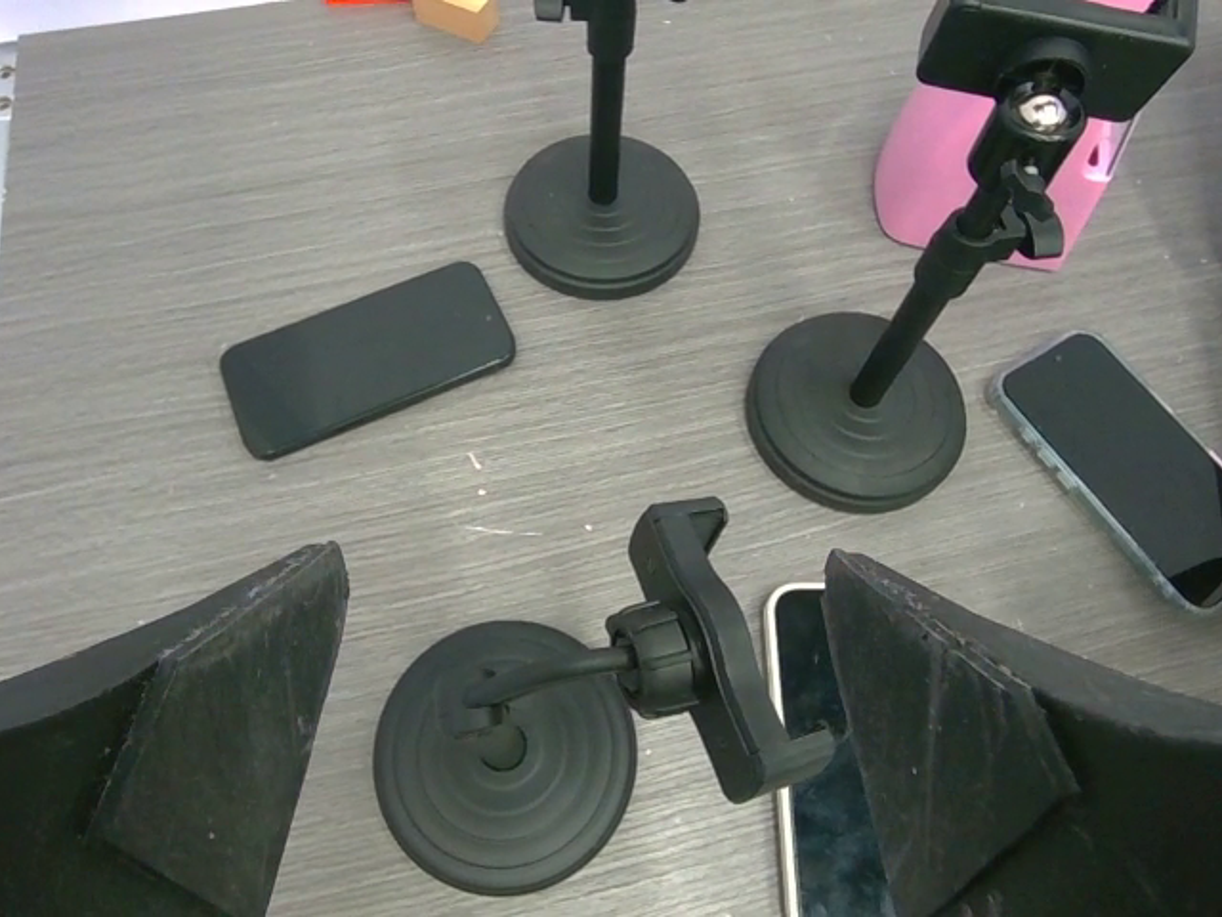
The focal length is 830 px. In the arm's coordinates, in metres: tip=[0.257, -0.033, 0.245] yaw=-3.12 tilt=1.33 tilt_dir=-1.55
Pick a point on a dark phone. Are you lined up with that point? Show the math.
Dark phone: at (841, 877)
Going straight down, the gripper lands at: (578, 645)
Error right in the image: about 0.109 m
Error up in the image: about -0.055 m
Image right, in the arm's axes = (cos(yaw), sin(yaw)) = (cos(-3.12), sin(-3.12)) = (-1.000, -0.022)
Image up, in the arm's axes = (-sin(yaw), cos(yaw)) = (0.022, -1.000)
Move = error right * image right + error up * image up = 0.109 * (-1.000, -0.022) + (-0.055) * (0.022, -1.000) = (-0.110, 0.053) m
Target = tip + move = (0.257, -0.033) + (-0.110, 0.053) = (0.147, 0.020) m
Distance to move = sqrt((-0.110)^2 + 0.053^2) = 0.122 m
Lined up (within 0.02 m)? 0.122 >= 0.02, so no
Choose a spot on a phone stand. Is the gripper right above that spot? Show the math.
Phone stand: at (856, 411)
Going straight down, the gripper lands at: (578, 645)
Error right in the image: about 0.138 m
Error up in the image: about 0.155 m
Image right, in the arm's axes = (cos(yaw), sin(yaw)) = (cos(-3.12), sin(-3.12)) = (-1.000, -0.022)
Image up, in the arm's axes = (-sin(yaw), cos(yaw)) = (0.022, -1.000)
Move = error right * image right + error up * image up = 0.138 * (-1.000, -0.022) + 0.155 * (0.022, -1.000) = (-0.135, -0.158) m
Target = tip + move = (0.257, -0.033) + (-0.135, -0.158) = (0.122, -0.191) m
Distance to move = sqrt((-0.135)^2 + (-0.158)^2) = 0.208 m
Lined up (within 0.02 m)? 0.208 >= 0.02, so no
